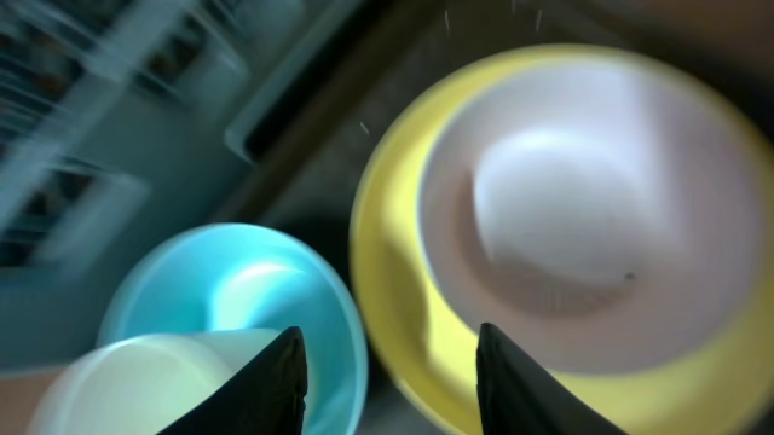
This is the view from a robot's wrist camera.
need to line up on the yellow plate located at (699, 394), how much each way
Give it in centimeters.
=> 13.1 cm right, 6.4 cm down
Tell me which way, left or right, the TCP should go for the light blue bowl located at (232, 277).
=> Left
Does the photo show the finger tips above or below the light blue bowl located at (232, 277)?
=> Below
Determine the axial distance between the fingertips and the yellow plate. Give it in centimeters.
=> About 4.6 cm
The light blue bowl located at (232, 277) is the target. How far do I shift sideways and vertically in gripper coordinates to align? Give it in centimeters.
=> 8.1 cm left, 4.6 cm down
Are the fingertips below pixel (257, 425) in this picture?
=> No
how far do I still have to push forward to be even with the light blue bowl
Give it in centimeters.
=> About 10.5 cm
